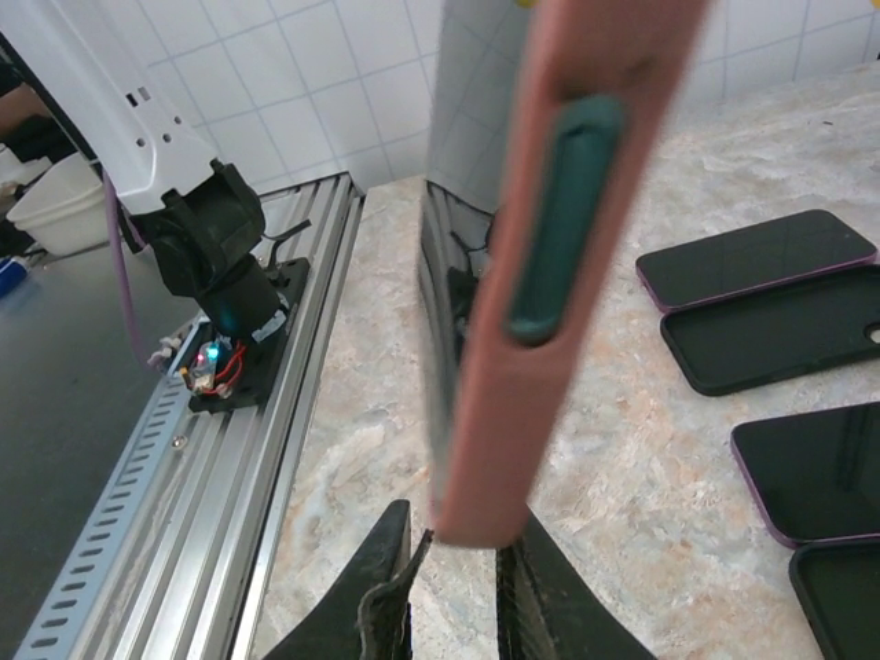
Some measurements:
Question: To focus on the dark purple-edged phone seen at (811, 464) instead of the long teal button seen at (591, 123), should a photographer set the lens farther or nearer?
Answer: farther

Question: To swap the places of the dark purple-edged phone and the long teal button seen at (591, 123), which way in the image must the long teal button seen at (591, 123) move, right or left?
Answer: right

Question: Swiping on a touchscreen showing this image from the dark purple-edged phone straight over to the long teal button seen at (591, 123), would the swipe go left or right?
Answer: left

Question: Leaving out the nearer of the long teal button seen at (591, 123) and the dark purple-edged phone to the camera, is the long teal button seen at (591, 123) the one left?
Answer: no

